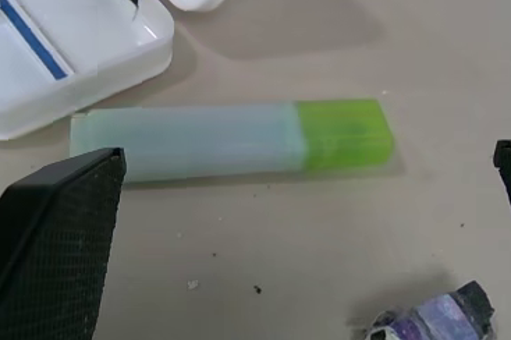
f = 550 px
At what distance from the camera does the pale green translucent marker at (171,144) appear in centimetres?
17.7
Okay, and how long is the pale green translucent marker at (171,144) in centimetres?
10.8
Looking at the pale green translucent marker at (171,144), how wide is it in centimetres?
2.4
